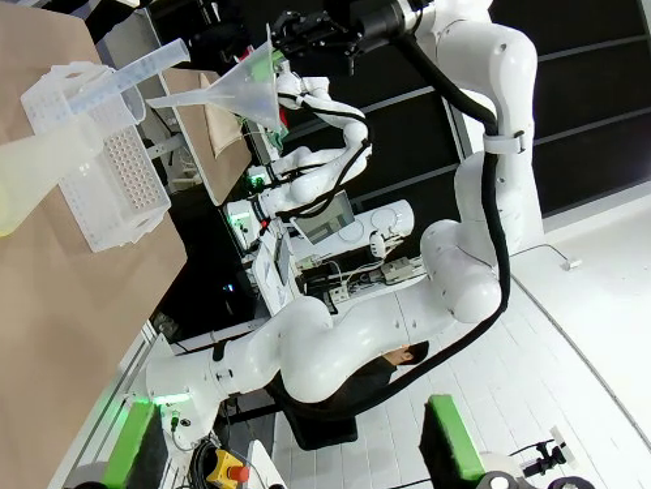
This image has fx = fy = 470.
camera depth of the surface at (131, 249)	77.6 centimetres.
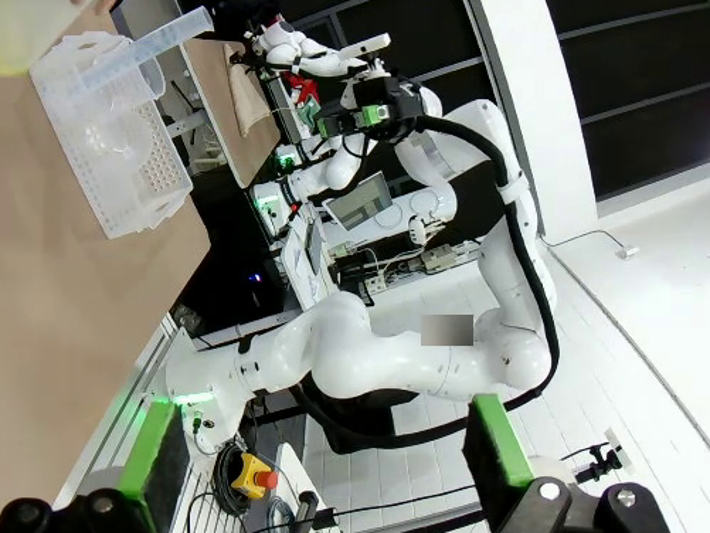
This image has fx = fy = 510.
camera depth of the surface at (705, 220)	405.0 centimetres.
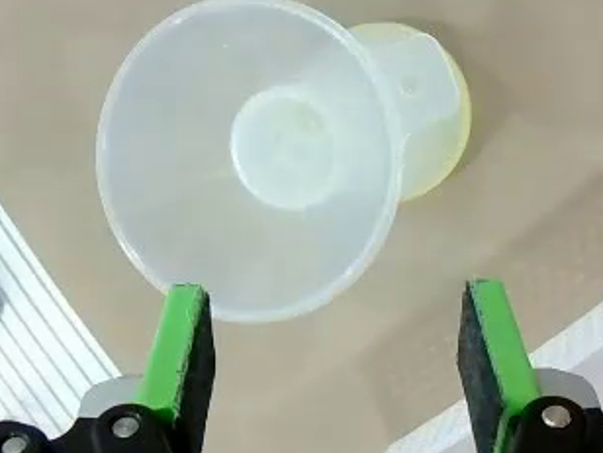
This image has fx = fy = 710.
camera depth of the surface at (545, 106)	38.4 centimetres.
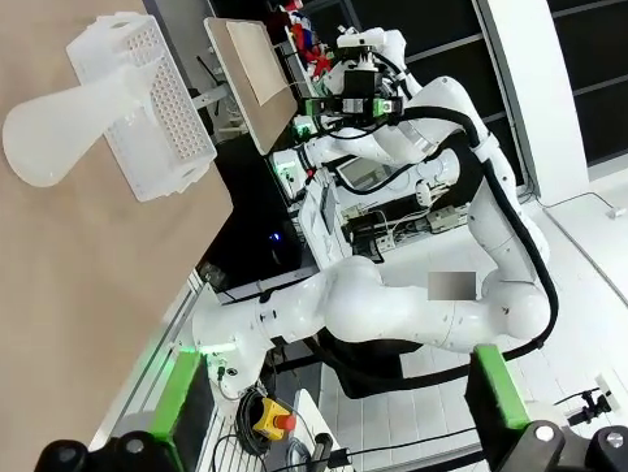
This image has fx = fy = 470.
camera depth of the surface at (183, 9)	388.9 centimetres.
